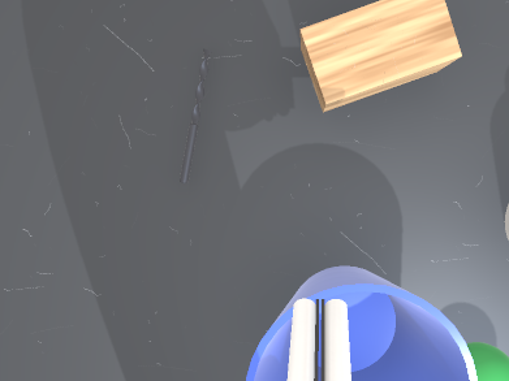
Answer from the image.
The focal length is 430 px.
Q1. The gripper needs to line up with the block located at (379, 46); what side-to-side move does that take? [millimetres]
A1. Right 25 mm

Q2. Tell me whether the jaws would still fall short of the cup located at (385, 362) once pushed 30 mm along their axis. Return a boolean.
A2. True

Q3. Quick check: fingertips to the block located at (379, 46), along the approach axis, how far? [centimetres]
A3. 10.6 cm

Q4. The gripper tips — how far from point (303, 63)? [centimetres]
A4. 14.4 cm

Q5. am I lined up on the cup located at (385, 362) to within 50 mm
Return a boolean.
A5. False

